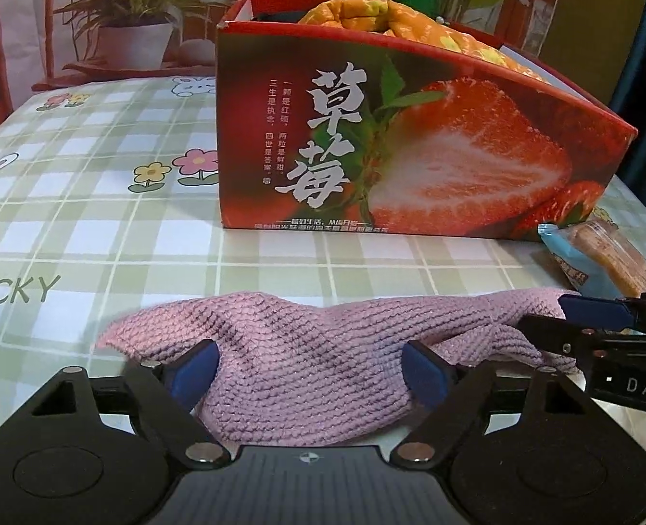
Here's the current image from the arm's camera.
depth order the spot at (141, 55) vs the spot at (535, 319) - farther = The spot at (141, 55).
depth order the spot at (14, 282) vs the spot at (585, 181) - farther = The spot at (585, 181).
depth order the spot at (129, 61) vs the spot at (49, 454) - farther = The spot at (129, 61).
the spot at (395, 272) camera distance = 9 inches.
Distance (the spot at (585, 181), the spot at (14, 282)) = 16 inches.
